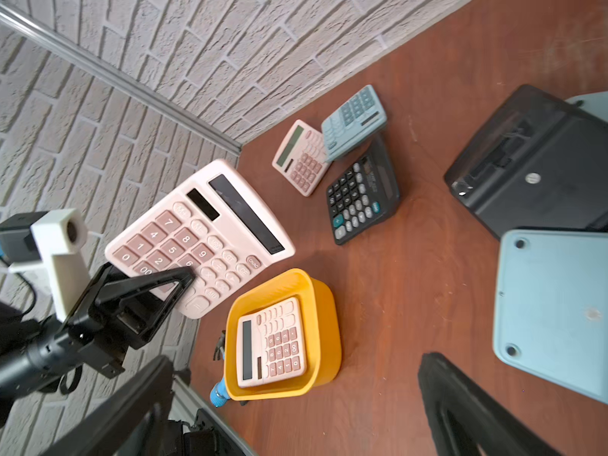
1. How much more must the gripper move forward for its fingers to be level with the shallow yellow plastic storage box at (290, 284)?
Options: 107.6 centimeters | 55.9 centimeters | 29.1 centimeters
29.1 centimeters
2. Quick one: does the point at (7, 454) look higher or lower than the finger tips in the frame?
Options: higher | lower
lower
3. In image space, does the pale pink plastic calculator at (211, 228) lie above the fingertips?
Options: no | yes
yes
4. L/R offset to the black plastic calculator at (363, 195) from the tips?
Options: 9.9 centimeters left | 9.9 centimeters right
9.9 centimeters right
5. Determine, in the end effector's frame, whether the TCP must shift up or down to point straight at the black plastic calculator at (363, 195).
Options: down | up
down
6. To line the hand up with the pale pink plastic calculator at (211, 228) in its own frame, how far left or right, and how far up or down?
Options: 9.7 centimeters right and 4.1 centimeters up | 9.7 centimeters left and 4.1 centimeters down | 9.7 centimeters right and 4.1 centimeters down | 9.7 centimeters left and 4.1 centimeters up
9.7 centimeters left and 4.1 centimeters down
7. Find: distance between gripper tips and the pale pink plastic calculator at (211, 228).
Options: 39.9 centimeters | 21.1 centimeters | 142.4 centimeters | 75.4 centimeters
21.1 centimeters
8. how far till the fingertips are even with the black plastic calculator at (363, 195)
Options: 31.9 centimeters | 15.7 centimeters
31.9 centimeters
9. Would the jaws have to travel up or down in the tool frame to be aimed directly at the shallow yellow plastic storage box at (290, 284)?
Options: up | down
down
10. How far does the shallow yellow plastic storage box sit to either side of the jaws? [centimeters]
1.9 centimeters left
